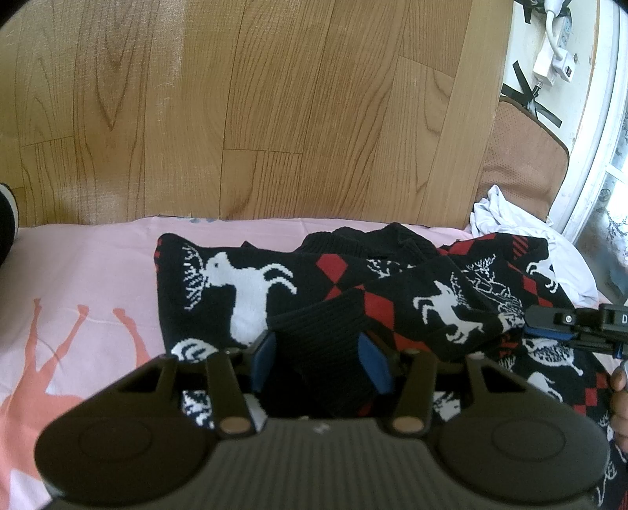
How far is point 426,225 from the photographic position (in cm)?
40.7

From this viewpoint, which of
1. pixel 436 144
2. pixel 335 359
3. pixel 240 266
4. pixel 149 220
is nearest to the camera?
pixel 335 359

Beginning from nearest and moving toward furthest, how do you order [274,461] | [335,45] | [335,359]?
1. [274,461]
2. [335,359]
3. [335,45]

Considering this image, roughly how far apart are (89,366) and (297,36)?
1.075ft

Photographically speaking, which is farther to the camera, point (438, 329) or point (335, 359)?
point (438, 329)

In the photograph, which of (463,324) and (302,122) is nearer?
(463,324)

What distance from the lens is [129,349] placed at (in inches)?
5.73

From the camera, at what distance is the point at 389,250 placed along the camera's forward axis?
0.282 meters

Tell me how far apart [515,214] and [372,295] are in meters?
0.353

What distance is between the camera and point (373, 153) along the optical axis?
32.8 centimetres

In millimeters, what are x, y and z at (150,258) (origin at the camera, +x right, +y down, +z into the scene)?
(-146, -9, 223)

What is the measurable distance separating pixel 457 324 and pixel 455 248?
0.534 feet

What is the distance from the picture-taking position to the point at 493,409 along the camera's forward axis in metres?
0.056

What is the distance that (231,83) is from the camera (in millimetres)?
239

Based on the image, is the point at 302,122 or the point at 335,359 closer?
the point at 335,359

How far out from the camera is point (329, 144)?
0.309 metres

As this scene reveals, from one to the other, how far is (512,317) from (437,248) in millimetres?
143

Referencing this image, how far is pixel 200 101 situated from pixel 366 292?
0.242 meters

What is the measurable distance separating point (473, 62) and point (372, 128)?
185mm

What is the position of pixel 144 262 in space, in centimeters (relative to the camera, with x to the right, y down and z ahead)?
(-14.9, -0.6, 21.7)

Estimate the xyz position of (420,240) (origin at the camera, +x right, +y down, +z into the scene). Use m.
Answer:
(0.107, -0.031, 0.298)

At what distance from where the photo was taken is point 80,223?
0.251m

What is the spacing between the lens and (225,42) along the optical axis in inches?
8.27
